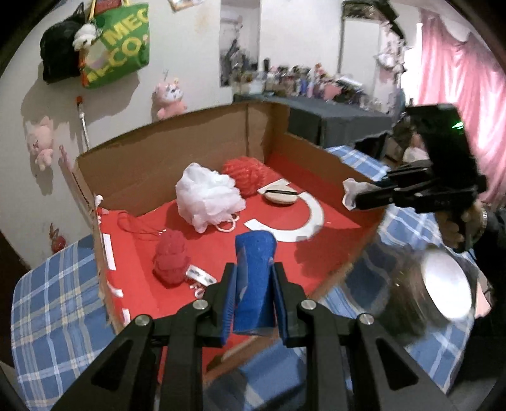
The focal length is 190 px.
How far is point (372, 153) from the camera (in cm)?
151.3
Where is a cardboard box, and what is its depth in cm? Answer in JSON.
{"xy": [136, 170], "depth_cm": 23.8}
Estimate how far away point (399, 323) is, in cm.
15.0
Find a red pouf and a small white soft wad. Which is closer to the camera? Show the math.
Red pouf: at (248, 173), depth: about 29.5 cm
Small white soft wad: at (208, 197), depth: about 23.6 cm
Comparison: 23.6 < 29.5
Closer: small white soft wad
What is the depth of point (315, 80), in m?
1.165
